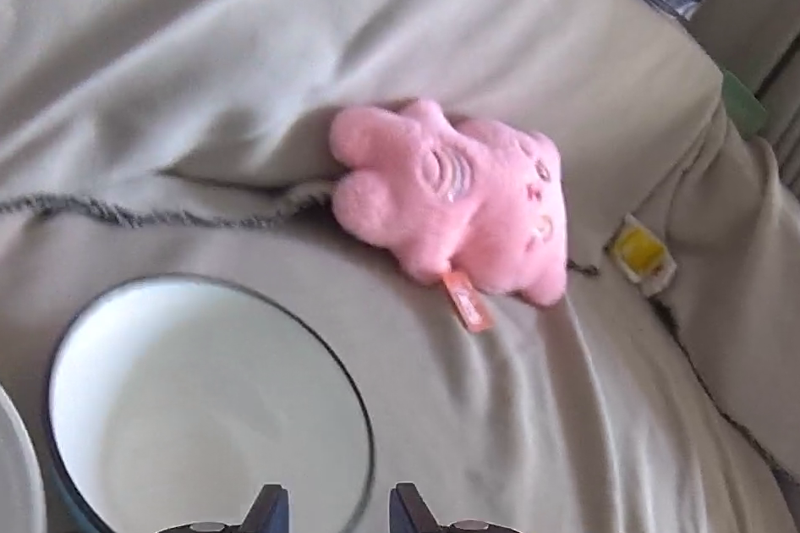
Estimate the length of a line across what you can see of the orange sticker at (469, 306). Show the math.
Actual span ≈ 5.2 cm
Endpoints: (452, 271), (482, 331)
Span in pixels = √((482 - 452)² + (331 - 271)²) = 67 px
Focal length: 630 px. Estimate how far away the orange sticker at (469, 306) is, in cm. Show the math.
Depth = focal length × actual span / span in pixels = 630 × 5.2 / 67 = 48.9 cm
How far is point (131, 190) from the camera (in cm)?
39.4
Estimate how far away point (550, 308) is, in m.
0.549
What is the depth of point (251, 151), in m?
0.423
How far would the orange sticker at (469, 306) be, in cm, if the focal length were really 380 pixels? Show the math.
Depth = focal length × actual span / span in pixels = 380 × 5.2 / 67 = 29.5 cm
